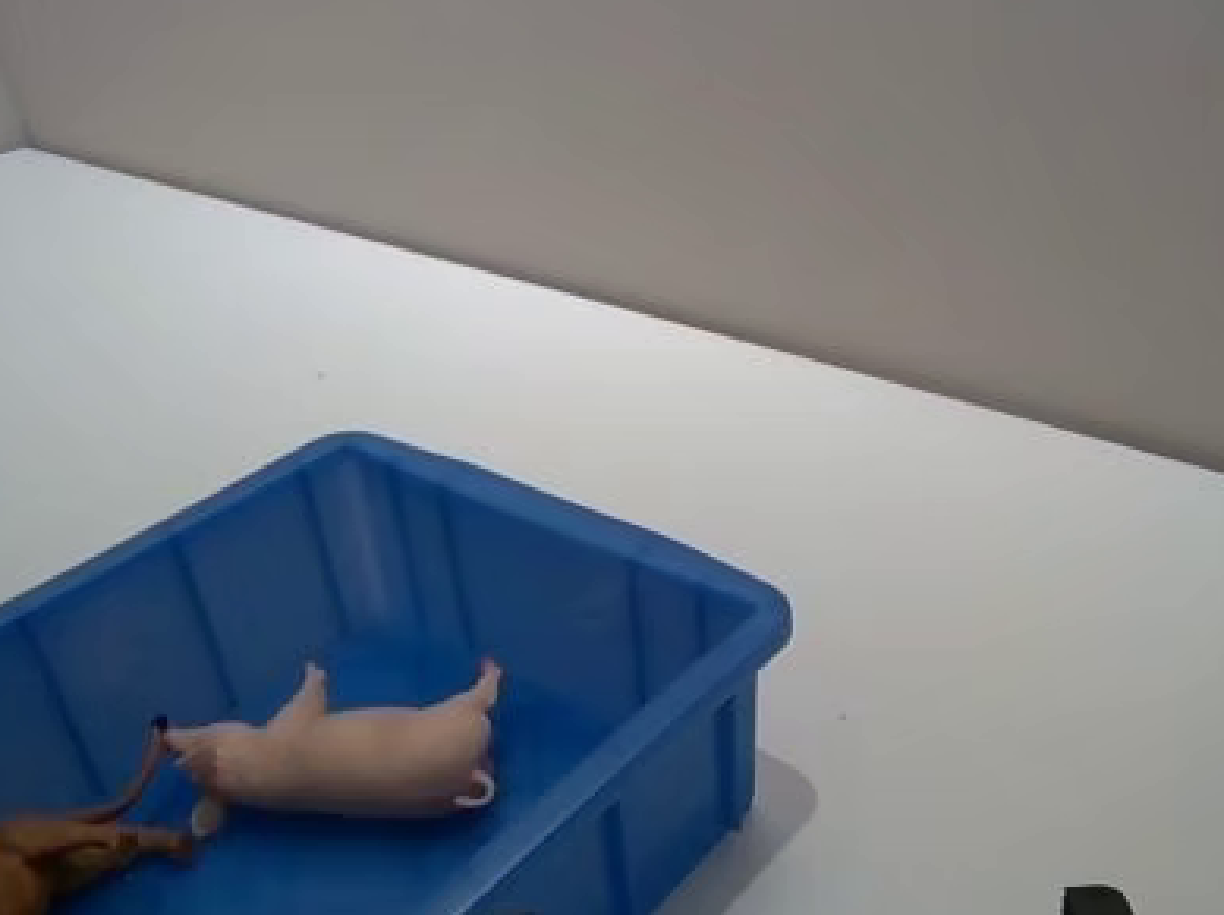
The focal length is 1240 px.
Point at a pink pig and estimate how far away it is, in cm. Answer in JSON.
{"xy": [363, 762], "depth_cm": 34.6}
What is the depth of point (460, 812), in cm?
36.2
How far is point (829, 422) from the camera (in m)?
0.54
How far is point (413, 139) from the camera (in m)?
0.67
